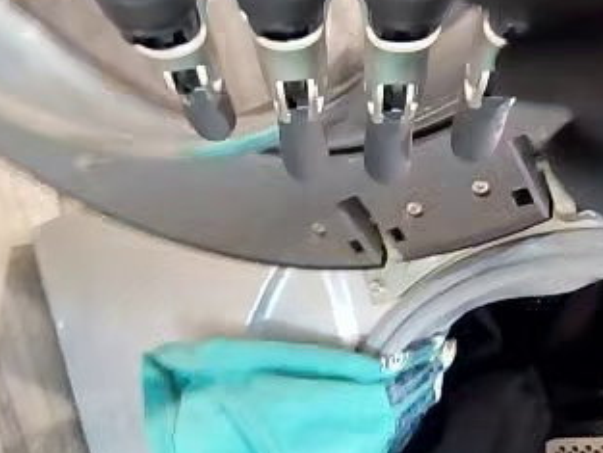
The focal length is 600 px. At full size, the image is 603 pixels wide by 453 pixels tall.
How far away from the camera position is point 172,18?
118 millimetres

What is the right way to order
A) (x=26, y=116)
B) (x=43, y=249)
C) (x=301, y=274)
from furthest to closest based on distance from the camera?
1. (x=43, y=249)
2. (x=301, y=274)
3. (x=26, y=116)

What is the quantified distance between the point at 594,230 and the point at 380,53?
212 millimetres

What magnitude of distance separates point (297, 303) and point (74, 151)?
6.04 inches

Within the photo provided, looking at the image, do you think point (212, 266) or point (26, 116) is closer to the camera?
point (26, 116)

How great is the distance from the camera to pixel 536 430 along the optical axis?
1.282 ft

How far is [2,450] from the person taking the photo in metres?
0.46

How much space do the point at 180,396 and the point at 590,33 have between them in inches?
14.70

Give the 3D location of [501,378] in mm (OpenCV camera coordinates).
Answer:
(136, 103, 389)

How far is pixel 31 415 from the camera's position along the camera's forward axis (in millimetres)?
476

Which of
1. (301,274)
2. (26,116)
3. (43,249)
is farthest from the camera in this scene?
(43,249)

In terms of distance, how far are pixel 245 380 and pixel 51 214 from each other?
0.25 meters

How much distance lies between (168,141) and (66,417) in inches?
12.25

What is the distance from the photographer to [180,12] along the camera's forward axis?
0.383ft

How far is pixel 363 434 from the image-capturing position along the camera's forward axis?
370 mm

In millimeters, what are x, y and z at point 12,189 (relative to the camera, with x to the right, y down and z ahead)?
(-226, -27, 508)

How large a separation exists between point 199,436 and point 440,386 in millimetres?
159

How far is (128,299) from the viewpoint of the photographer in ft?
1.50

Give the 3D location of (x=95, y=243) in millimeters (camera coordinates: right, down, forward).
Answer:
(-153, 15, 471)

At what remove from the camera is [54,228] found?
1.621ft

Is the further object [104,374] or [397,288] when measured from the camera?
[104,374]

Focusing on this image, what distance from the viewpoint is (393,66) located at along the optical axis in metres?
0.13

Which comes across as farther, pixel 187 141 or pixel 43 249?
pixel 43 249
